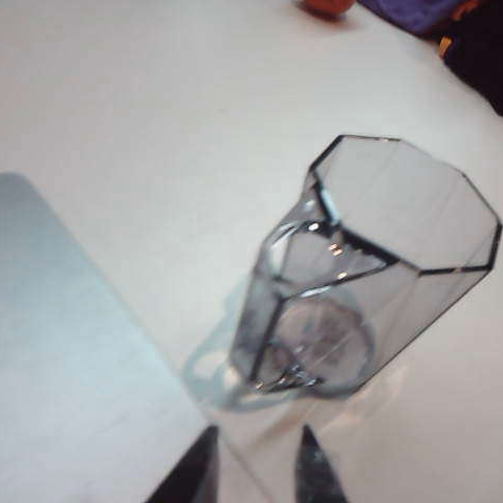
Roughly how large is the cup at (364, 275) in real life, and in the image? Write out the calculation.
Real size ≈ 12.4 cm
Edges: (292, 390), (438, 159)
Size in the image = √((438 - 292)² + (390 - 159)²) = 273 px
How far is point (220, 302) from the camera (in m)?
0.251
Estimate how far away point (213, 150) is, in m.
0.338
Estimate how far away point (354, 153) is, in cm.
20.1
